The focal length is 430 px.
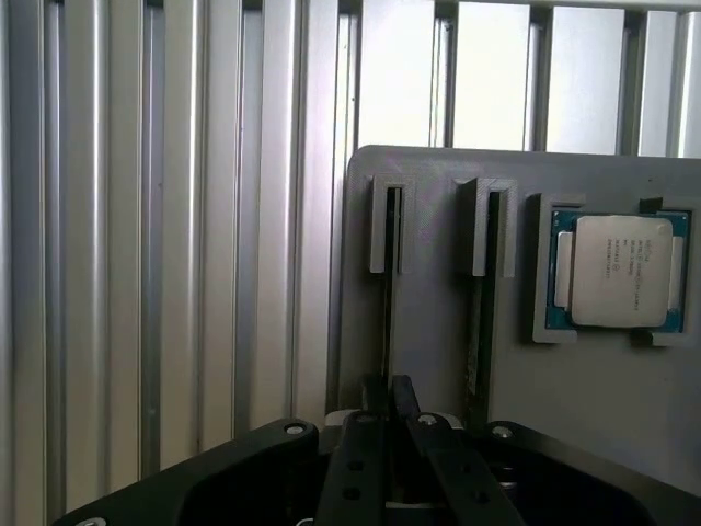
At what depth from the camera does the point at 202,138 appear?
0.180 metres

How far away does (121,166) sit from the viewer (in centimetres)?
17.9

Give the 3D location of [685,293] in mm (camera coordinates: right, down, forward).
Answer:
(130, 10, 166)

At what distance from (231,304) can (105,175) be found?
75 millimetres

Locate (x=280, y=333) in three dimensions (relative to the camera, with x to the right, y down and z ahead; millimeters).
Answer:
(-29, 28, 182)

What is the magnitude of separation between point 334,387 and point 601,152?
0.492ft

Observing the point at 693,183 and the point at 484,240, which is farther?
the point at 693,183

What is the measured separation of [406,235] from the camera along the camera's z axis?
0.153 m

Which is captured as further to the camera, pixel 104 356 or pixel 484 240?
pixel 104 356

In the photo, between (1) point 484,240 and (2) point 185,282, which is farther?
(2) point 185,282

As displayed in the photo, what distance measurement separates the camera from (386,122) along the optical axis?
17.8 centimetres

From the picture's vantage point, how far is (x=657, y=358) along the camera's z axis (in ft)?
0.581

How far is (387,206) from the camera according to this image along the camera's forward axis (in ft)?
0.508

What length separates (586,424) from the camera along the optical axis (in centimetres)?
17.8

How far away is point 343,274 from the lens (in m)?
0.179

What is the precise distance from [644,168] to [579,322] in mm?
71

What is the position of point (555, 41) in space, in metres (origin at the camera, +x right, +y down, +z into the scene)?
(0.086, -0.095, 0.179)

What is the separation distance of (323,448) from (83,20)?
19.2cm

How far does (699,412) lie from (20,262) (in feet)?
0.958

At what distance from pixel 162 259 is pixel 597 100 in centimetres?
19.5

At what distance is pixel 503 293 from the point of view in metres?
0.174
